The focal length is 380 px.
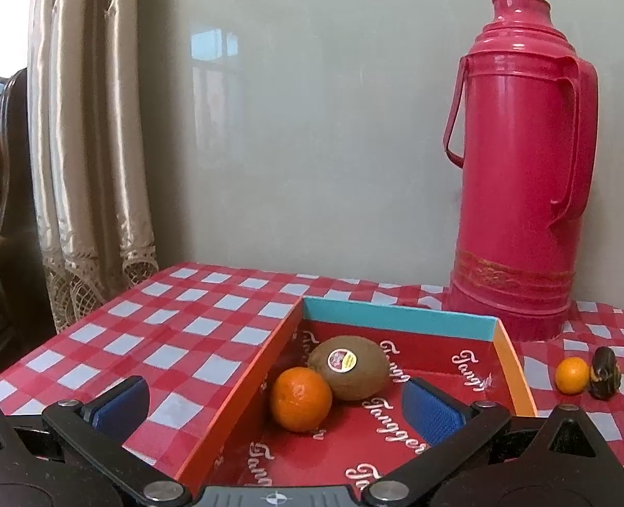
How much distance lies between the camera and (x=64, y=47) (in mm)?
422

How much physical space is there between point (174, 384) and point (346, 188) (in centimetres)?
35.0

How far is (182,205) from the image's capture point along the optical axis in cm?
61.2

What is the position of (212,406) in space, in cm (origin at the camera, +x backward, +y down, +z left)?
(-26.2, 11.3, 7.3)

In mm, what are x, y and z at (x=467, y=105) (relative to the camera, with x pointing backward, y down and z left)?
(-359, -155, -163)

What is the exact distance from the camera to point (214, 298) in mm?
451

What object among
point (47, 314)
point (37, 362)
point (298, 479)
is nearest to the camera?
point (298, 479)

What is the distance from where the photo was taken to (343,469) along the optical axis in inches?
8.18

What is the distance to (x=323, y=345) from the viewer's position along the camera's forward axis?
0.276 metres

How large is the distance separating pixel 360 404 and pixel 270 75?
45.3cm

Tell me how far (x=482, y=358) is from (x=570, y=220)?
163mm

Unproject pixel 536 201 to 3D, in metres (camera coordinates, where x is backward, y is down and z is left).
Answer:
(-0.314, -0.052, -0.210)

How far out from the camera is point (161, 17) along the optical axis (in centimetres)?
52.9

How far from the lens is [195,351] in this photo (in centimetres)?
33.6

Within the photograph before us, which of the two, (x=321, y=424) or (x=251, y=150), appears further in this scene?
(x=251, y=150)

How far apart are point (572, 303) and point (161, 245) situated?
2.160ft

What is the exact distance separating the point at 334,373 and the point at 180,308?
0.774ft

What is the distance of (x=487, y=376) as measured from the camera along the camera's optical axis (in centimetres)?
27.9

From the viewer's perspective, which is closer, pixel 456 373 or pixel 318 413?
pixel 318 413

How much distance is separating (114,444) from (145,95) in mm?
644

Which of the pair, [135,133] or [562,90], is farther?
[135,133]

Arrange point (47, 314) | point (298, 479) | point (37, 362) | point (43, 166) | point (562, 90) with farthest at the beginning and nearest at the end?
point (47, 314) > point (43, 166) > point (37, 362) > point (562, 90) > point (298, 479)

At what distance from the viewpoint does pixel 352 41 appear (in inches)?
18.45
